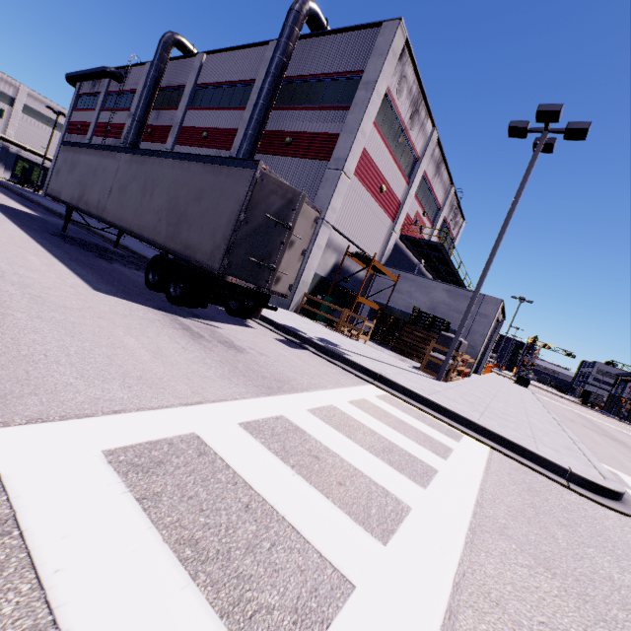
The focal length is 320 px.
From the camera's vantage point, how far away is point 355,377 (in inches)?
326

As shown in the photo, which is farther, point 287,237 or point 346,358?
point 346,358

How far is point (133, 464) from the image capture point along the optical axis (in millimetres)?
2365

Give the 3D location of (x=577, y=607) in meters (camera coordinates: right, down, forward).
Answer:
(2.26, 2.52, 2.72)

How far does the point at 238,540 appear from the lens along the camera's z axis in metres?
2.07

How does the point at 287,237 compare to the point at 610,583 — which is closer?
the point at 610,583

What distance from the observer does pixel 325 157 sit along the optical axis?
16406 mm

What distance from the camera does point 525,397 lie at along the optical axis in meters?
20.5

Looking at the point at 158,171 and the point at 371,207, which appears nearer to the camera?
the point at 158,171

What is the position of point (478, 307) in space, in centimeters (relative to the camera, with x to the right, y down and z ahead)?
(978, -50, 1891)

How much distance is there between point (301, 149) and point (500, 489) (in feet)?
57.9

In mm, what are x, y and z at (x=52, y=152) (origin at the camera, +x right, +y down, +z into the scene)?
(-46611, -28946, 55969)

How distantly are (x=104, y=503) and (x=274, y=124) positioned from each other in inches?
826

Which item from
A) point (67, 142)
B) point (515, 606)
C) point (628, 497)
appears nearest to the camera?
point (515, 606)

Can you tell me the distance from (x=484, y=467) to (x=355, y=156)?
15005 millimetres

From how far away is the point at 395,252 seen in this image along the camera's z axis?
24.4 metres

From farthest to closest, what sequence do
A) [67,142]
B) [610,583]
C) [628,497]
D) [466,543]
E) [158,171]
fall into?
[67,142], [158,171], [628,497], [610,583], [466,543]

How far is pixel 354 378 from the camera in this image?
8117mm

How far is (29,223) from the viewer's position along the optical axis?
12820 mm

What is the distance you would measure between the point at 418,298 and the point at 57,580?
2109 centimetres

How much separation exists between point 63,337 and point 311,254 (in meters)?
12.7

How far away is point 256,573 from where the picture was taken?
1902mm

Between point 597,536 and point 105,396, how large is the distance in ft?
21.2
